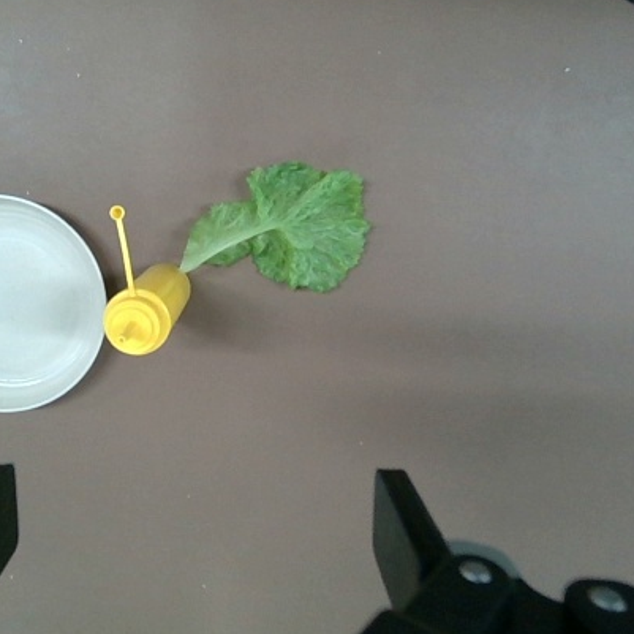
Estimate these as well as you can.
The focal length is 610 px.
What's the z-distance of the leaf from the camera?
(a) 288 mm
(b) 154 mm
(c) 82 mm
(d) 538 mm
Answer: d
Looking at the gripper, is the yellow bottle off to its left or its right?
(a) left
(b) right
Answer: a
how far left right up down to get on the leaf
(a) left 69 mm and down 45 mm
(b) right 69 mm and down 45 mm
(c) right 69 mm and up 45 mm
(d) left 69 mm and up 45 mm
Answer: c
